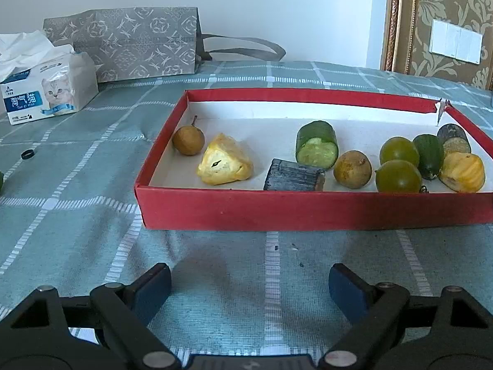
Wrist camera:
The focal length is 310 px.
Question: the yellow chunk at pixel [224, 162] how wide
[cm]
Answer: About 3.8 centimetres

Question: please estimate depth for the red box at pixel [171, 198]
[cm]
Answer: About 17.2 centimetres

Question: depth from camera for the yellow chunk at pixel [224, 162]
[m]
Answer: About 0.213 metres

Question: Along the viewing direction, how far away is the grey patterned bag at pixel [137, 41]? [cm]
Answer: About 44.3 centimetres

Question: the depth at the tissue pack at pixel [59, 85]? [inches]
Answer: About 13.5 inches

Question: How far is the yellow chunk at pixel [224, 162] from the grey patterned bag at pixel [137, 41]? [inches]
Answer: About 14.5 inches

